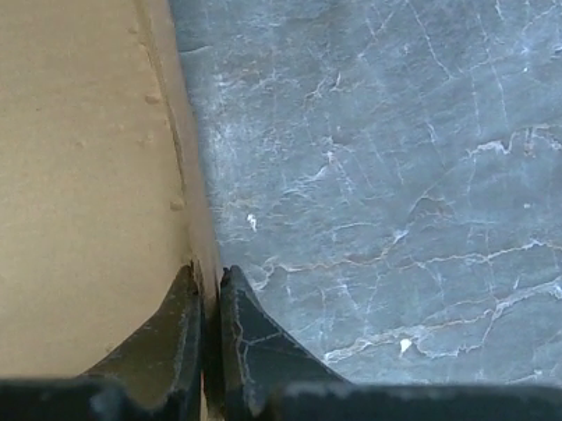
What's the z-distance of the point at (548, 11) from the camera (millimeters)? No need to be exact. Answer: About 187 mm
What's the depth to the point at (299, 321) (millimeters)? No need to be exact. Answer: About 197 mm
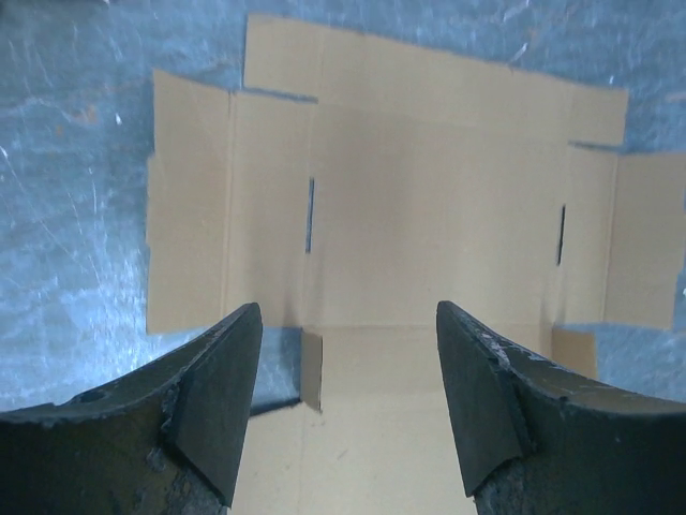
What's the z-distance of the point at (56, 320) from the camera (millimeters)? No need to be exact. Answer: About 287 mm
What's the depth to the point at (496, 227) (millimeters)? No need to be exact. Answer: About 391 mm
